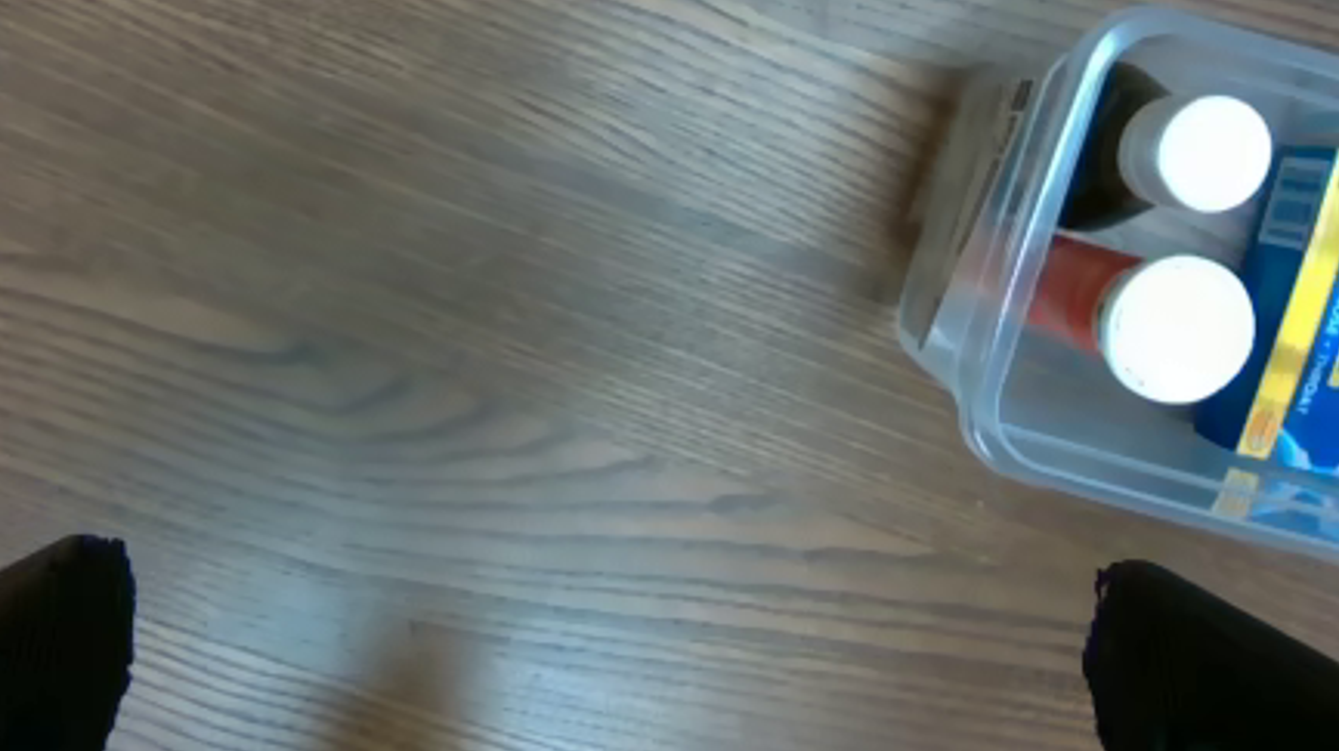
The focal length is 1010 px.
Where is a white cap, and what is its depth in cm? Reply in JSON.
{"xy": [1176, 316], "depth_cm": 22.7}
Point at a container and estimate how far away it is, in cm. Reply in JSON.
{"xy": [969, 273], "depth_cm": 28.4}
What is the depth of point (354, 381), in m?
0.360
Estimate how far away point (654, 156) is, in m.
0.356
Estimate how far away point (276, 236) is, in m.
0.351
